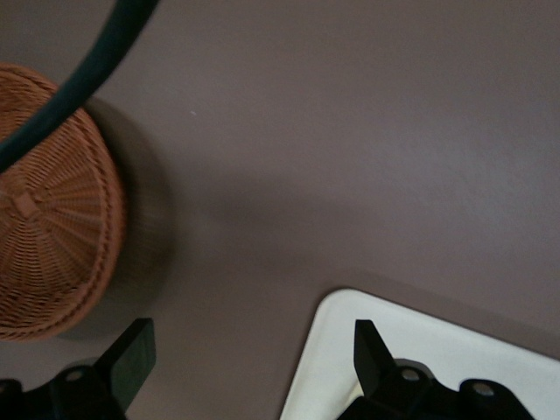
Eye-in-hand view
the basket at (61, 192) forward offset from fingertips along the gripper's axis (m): 0.23
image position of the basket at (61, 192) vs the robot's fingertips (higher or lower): higher
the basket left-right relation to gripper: left
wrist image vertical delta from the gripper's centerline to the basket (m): up 0.04
